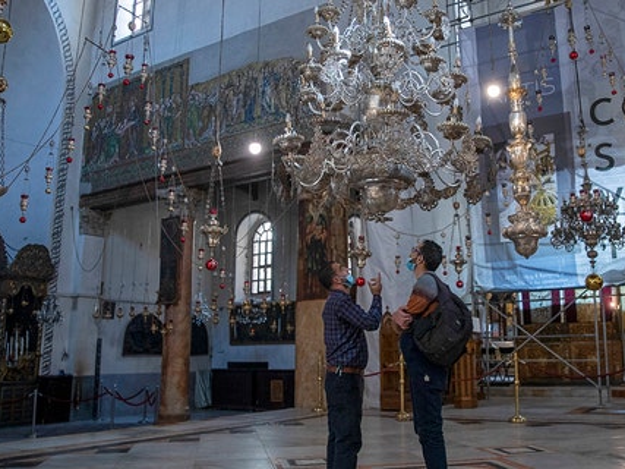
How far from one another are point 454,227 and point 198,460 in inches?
297

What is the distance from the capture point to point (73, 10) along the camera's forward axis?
17625mm

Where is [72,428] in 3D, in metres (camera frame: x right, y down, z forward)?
(-5.25, 4.27, 14.23)

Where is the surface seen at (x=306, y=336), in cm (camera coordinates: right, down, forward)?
(-10, 186, 1141)

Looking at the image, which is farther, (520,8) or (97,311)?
(97,311)

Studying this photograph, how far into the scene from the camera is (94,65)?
694 inches

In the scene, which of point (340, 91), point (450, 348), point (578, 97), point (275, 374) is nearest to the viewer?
point (450, 348)

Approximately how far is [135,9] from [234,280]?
26.2ft

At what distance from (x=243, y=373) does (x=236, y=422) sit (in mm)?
8480

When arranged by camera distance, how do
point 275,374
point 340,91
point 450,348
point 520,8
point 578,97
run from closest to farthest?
1. point 450,348
2. point 340,91
3. point 578,97
4. point 520,8
5. point 275,374

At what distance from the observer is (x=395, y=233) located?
11.5 m

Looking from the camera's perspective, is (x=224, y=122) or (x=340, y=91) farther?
(x=224, y=122)

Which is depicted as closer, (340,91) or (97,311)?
(340,91)

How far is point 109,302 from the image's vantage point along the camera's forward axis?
686 inches

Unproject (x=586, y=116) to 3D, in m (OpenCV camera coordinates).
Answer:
(4.91, -2.12, 10.74)

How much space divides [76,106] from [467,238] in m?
11.7

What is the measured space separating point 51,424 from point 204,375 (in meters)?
4.39

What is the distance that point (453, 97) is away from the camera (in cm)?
668

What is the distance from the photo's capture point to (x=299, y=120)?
11969 mm

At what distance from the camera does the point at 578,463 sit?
4.65 metres

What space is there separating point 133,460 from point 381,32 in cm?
486

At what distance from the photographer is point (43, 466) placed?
18.9 ft

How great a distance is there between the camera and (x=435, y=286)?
11.2ft
